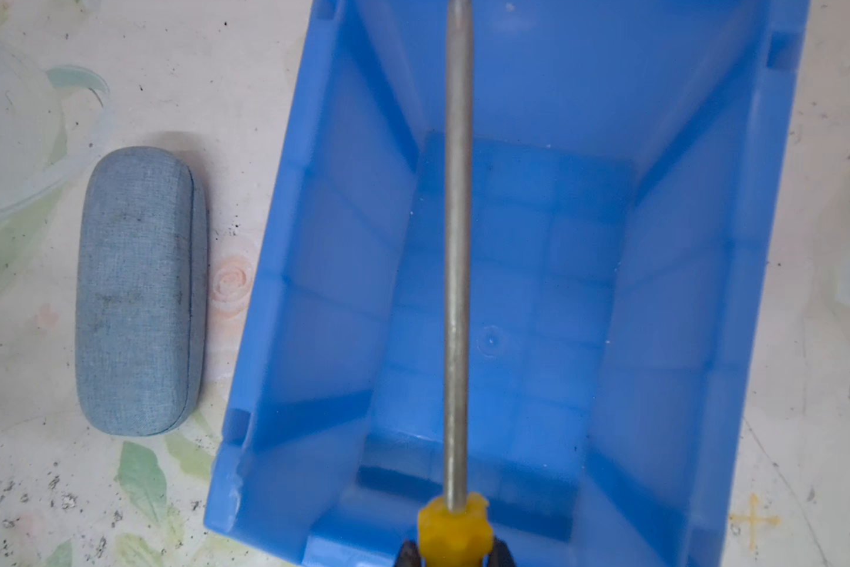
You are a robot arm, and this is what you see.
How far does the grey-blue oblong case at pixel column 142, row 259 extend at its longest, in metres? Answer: 0.16 m.
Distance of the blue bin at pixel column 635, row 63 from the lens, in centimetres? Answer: 16 cm.
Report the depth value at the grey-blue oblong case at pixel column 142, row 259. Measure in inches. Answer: 9 in.
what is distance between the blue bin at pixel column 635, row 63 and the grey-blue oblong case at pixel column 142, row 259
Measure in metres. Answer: 0.27 m.
